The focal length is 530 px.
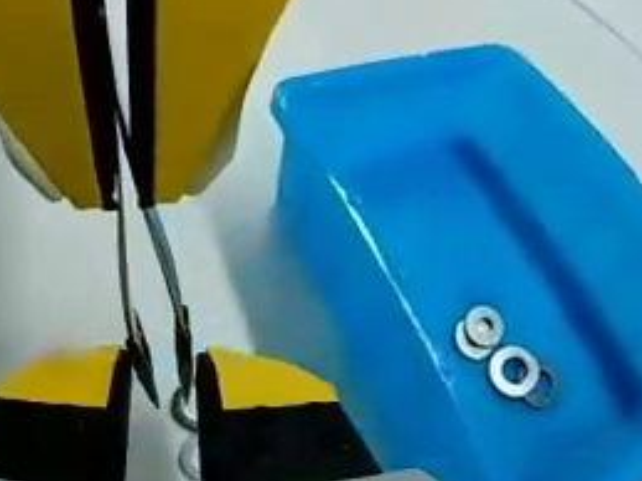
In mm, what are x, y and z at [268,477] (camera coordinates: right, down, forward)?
(-5, 35, 73)

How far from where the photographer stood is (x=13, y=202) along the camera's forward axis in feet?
0.606

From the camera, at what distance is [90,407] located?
0.265ft

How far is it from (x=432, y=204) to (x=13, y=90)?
0.191 metres

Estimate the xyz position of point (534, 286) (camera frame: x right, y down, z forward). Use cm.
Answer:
(8.9, 2.3, 20.6)

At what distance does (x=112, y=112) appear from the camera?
0.063 metres

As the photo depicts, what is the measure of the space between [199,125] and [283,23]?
258 mm

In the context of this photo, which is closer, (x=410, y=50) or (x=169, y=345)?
(x=169, y=345)

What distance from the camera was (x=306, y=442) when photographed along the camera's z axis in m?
0.082

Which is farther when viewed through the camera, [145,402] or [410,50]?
[410,50]

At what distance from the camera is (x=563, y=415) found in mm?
173

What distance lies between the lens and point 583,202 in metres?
0.199

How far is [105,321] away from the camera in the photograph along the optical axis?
0.545ft

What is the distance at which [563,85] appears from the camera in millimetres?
306

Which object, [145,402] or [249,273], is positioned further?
[249,273]

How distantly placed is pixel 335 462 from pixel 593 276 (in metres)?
0.167

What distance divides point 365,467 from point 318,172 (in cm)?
10.0

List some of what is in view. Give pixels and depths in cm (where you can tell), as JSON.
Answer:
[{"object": "container", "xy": [368, 256], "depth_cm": 14.5}, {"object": "tweezers", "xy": [167, 259]}]
